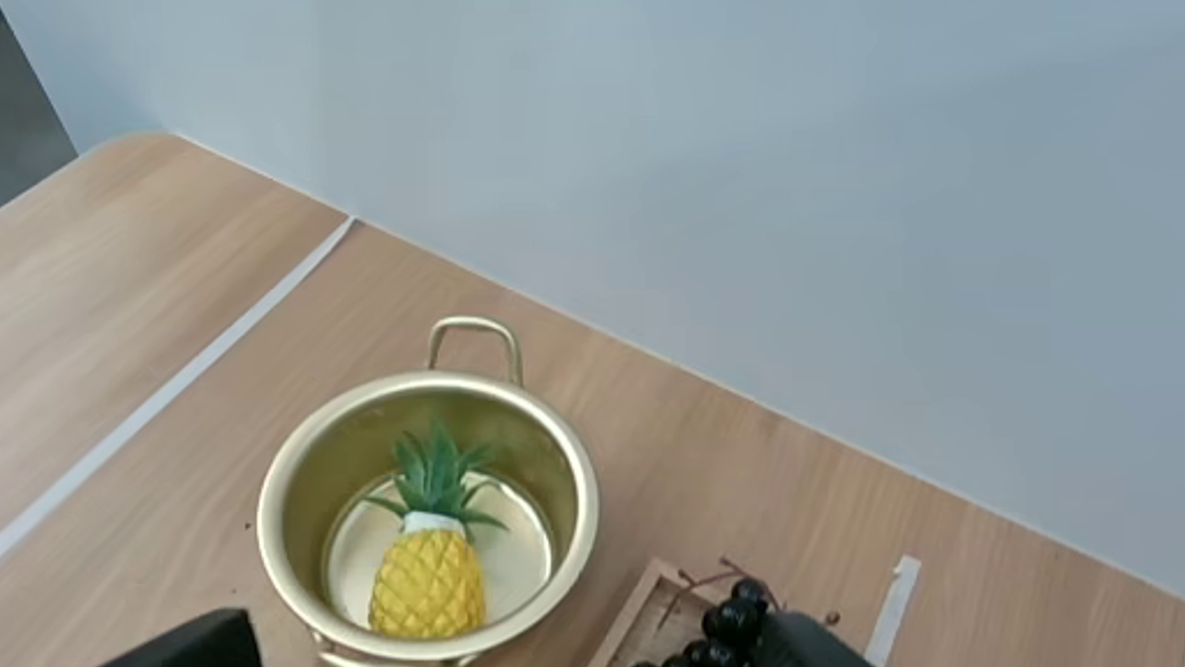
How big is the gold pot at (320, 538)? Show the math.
Real size ≈ 16.4 cm
Edges: (285, 600), (566, 424)
Size in pixels = sqrt((566 - 285)^2 + (600 - 424)^2) = 332 px
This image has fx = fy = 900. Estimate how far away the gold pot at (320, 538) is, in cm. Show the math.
Depth = focal length * real size / size in pixels = 900 * 16.4 / 332 = 44.5 cm
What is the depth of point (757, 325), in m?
0.544
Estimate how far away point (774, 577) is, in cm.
51.7
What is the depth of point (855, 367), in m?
0.529
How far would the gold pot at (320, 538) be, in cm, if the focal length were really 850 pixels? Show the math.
Depth = focal length * real size / size in pixels = 850 * 16.4 / 332 = 42.0 cm
